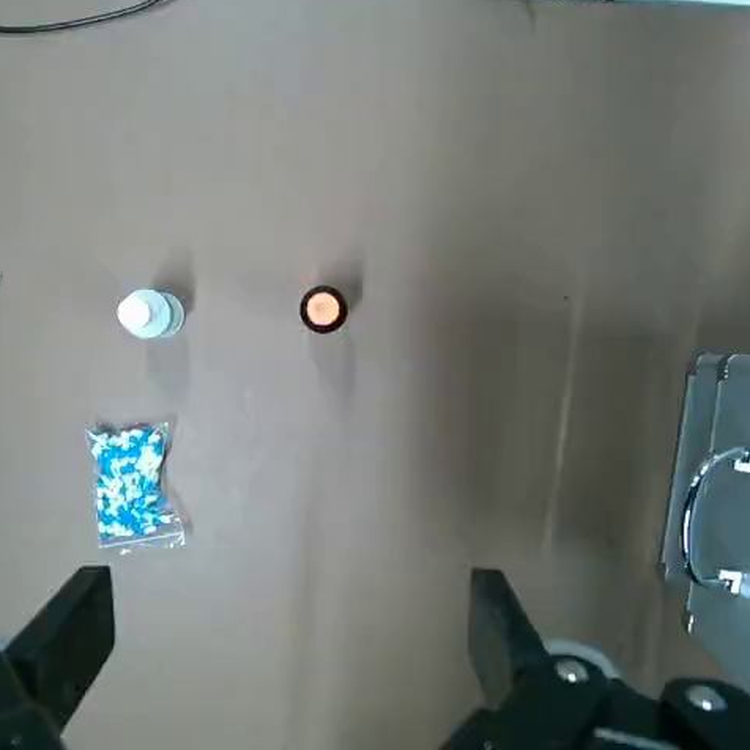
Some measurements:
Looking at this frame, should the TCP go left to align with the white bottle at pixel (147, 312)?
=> yes
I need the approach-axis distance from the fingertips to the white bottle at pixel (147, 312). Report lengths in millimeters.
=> 403 mm from the fingertips.
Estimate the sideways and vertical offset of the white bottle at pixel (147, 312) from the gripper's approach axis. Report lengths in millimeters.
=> It's 161 mm to the left and 61 mm up in the gripper's frame.
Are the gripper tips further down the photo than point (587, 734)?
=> No.
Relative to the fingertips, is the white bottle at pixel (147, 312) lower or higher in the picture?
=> In the picture, the white bottle at pixel (147, 312) appears higher than the fingertips.
